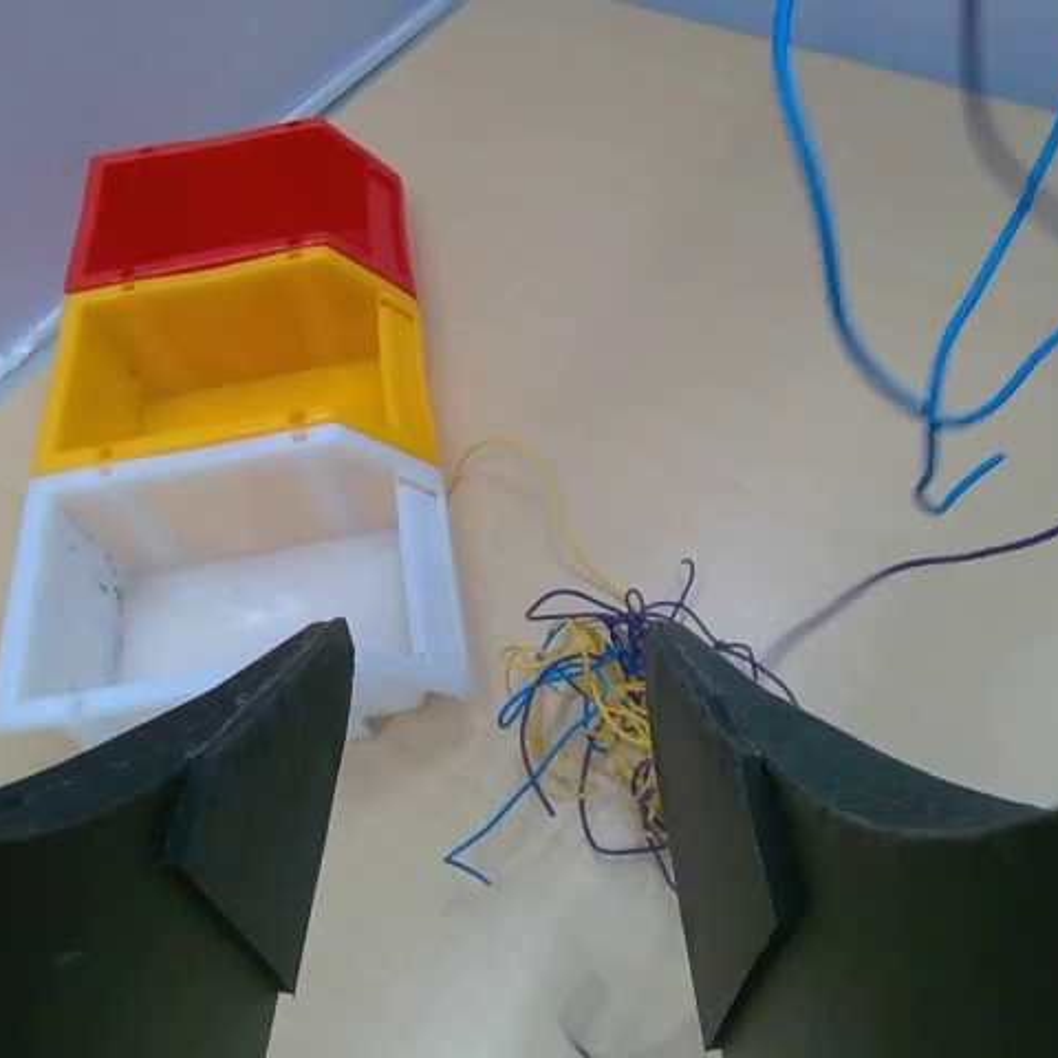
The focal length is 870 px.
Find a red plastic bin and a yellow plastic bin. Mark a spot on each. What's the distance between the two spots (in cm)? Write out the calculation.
Red plastic bin: at (201, 203), depth: about 52.5 cm
Yellow plastic bin: at (289, 340), depth: about 48.0 cm
Difference in the image plane: about 11.6 cm
Depth difference = 52.5 - 48.0 = 4.5 cm
Straight-line distance = sqrt(difference in the image plane^2 + depth difference^2) = sqrt(11.6^2 + 4.5^2) = 12.4 cm
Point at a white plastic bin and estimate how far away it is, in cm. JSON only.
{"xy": [166, 567], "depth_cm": 43.3}
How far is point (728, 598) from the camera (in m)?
0.41
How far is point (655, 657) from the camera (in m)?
0.14
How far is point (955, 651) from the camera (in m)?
0.39
